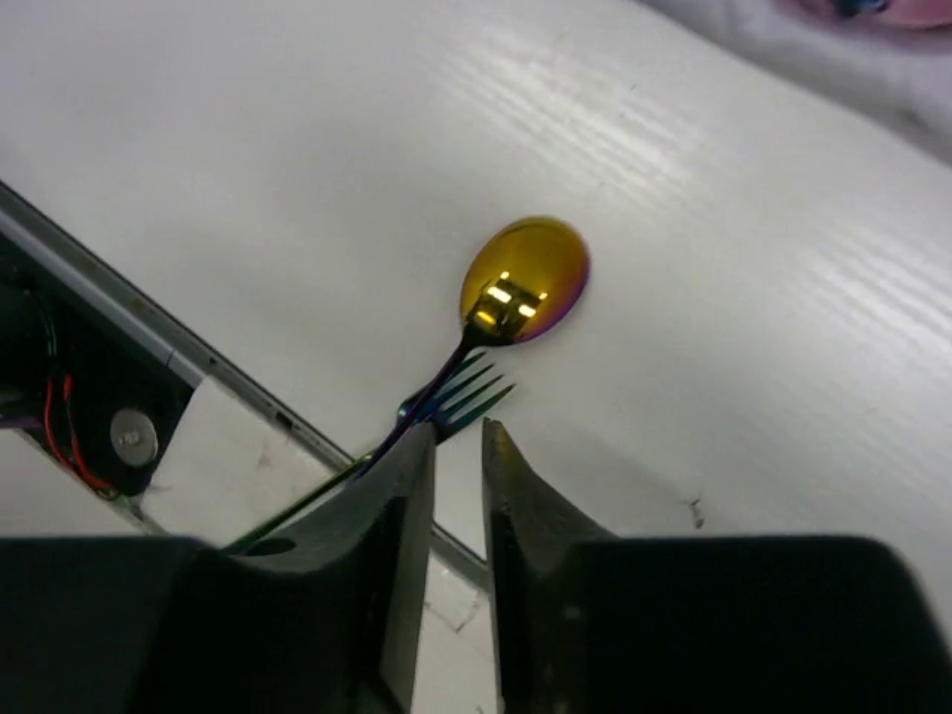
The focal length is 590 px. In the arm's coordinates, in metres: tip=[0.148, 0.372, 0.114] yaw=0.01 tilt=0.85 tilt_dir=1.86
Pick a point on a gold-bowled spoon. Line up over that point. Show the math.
Gold-bowled spoon: pixel (522, 295)
Spot straight below the gripper: (533, 395)
Gap right in the image ≈ -0.001 m
Gap up in the image ≈ 0.039 m
Image right, in the arm's axes = (cos(yaw), sin(yaw)) = (cos(0.01), sin(0.01)) = (1.000, 0.010)
Image up, in the arm's axes = (-sin(yaw), cos(yaw)) = (-0.010, 1.000)
Move = gap right × image right + gap up × image up = -0.001 × (1.000, 0.010) + 0.039 × (-0.010, 1.000) = (-0.001, 0.039) m
Goal = tip + move = (0.148, 0.372) + (-0.001, 0.039) = (0.147, 0.411) m
Distance to move = √((-0.001)² + 0.039²) = 0.039 m
Lined up before the move (within 0.02 m)? 0.039 ≥ 0.02, so no
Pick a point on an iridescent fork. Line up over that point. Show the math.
Iridescent fork: pixel (472, 396)
Spot straight below the gripper: (533, 395)
Gap right in the image ≈ -0.025 m
Gap up in the image ≈ 0.000 m
Image right, in the arm's axes = (cos(yaw), sin(yaw)) = (cos(0.01), sin(0.01)) = (1.000, 0.010)
Image up, in the arm's axes = (-sin(yaw), cos(yaw)) = (-0.010, 1.000)
Move = gap right × image right + gap up × image up = -0.025 × (1.000, 0.010) + 0.000 × (-0.010, 1.000) = (-0.025, 0.000) m
Goal = tip + move = (0.148, 0.372) + (-0.025, 0.000) = (0.123, 0.372) m
Distance to move = √((-0.025)² + 0.000²) = 0.025 m
Lined up before the move (within 0.02 m)? 0.025 ≥ 0.02, so no
